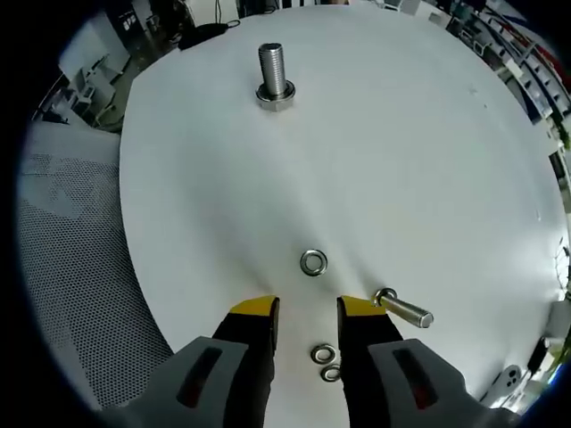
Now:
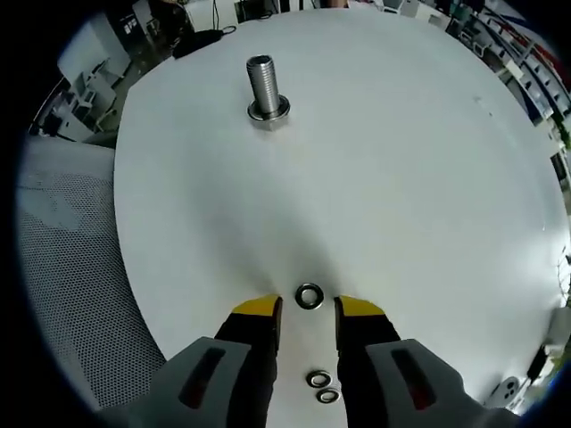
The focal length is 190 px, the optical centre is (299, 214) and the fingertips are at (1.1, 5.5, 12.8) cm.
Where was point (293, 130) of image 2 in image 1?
[298, 113]
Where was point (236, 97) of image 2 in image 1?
[243, 82]
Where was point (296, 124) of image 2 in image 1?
[300, 107]
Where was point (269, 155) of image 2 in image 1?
[274, 138]
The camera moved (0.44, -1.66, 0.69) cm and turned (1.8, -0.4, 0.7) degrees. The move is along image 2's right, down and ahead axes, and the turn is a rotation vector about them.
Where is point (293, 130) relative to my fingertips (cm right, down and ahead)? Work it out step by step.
In image 1: (298, 113)
Lens distortion: too large to triangulate
Estimated depth ≈ 15.2 cm
Right of the camera ≈ -0.5 cm
Down from the camera ≈ -7.3 cm
From the fingertips = (right, down, depth) - fingertips = (-0.5, -7.3, 15.2) - (1.1, 5.5, 12.8) = (-1.6, -12.8, 2.4) cm
Between the fingers? no
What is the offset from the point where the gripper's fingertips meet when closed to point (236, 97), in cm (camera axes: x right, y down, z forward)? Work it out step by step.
In image 1: (243, 82)
Lens distortion: too large to triangulate
Estimated depth ≈ 16.6 cm
Right of the camera ≈ -6.7 cm
Down from the camera ≈ -12.6 cm
From the fingertips = (right, down, depth) - fingertips = (-6.7, -12.6, 16.6) - (1.1, 5.5, 12.8) = (-7.8, -18.1, 3.8) cm
Between the fingers? no
